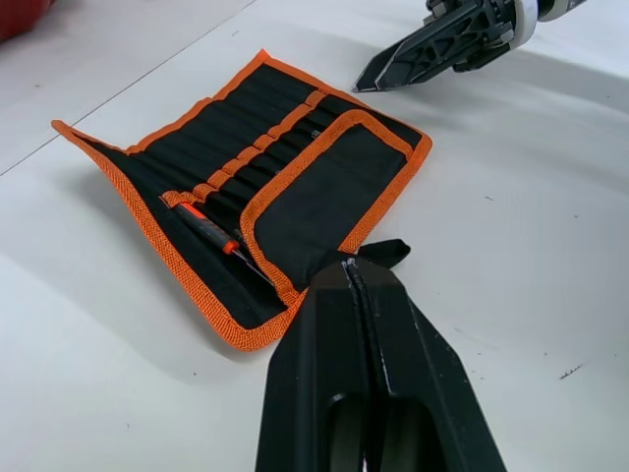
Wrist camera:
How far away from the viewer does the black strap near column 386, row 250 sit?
8.7 inches

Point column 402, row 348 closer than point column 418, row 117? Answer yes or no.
Yes

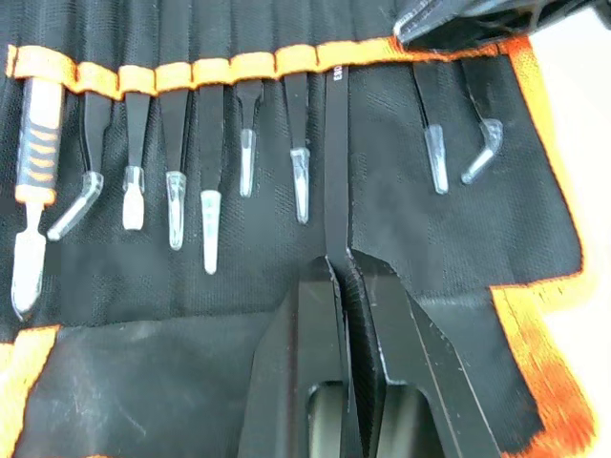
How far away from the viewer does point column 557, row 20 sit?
4.7 inches

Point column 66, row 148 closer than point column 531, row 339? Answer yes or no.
No

